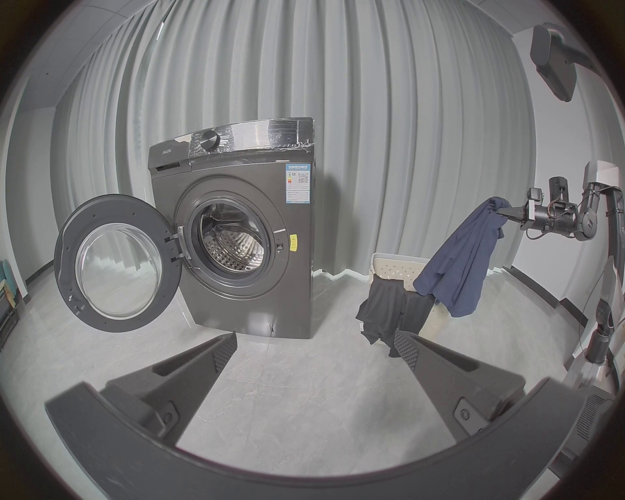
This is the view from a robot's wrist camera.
Depth check: which is nearer the camera, the spot at (330, 134) or the spot at (415, 297)?
the spot at (415, 297)

Please tell me the depth of the spot at (212, 125) as seen from the camera. (in mm)
around 807 millimetres

Estimate the distance between the camera and the spot at (289, 177). (in mm)
around 444 millimetres

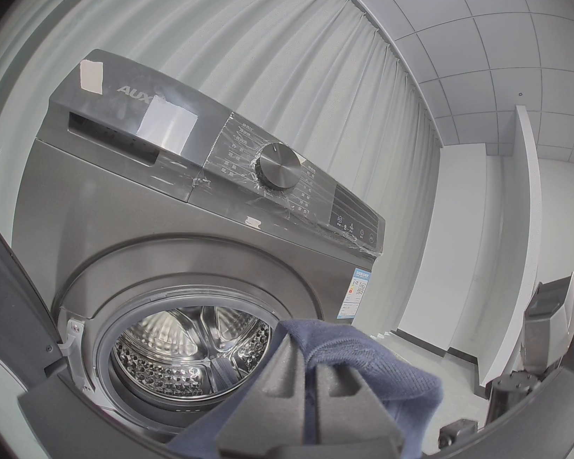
Depth check: which is nearer the camera, the spot at (352, 122) or the spot at (461, 198)?
the spot at (352, 122)

Please tell me the depth of the spot at (409, 324) as seen from the camera. (in mm)
around 1837 millimetres

Estimate the distance between the camera and the spot at (261, 221). (in mm)
around 230 millimetres

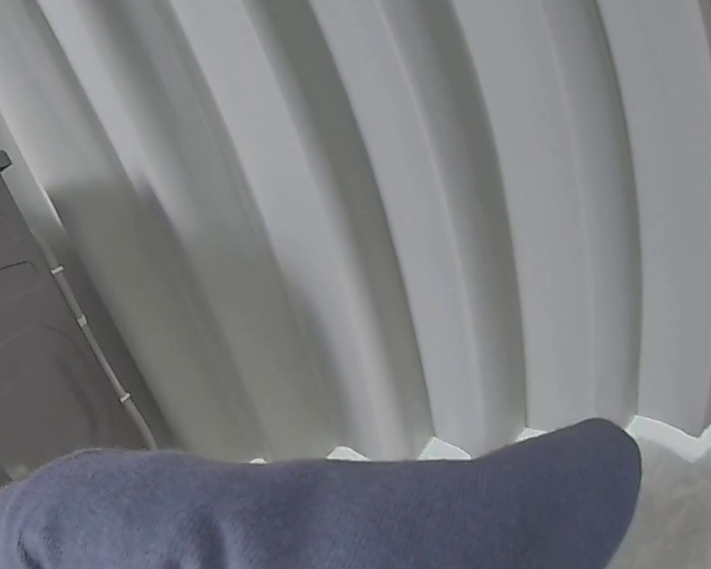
Depth check: which is nearer the camera, the spot at (357, 423) or the spot at (67, 204)?
the spot at (67, 204)

Please tell me the depth of the spot at (285, 283) as seen from the camera. (in mm)
around 878 millimetres

Estimate the distance between the camera and the spot at (140, 231). (in mm)
around 826 millimetres

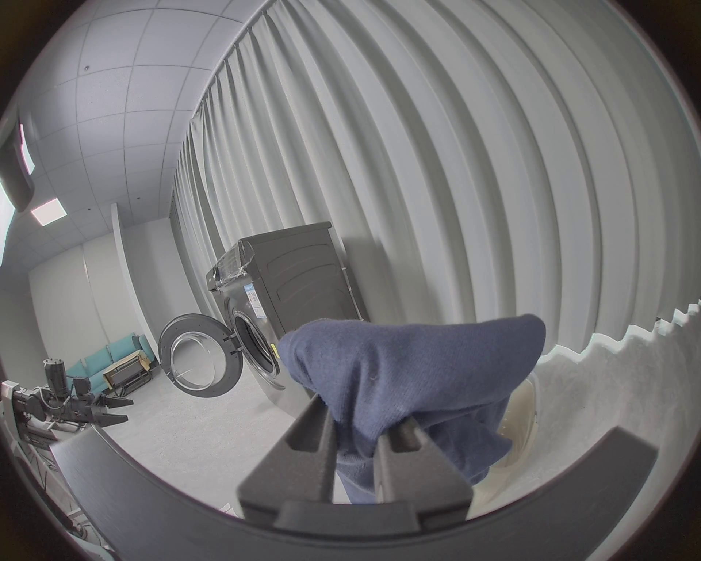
Depth check: which is nearer the camera, the spot at (482, 159) or the spot at (282, 404)?
the spot at (482, 159)

Please tell me the depth of the spot at (401, 282) as seen from the camera. (in mm)
around 866 millimetres

Estimate the distance between the camera and the spot at (441, 231). (in mm)
around 688 millimetres

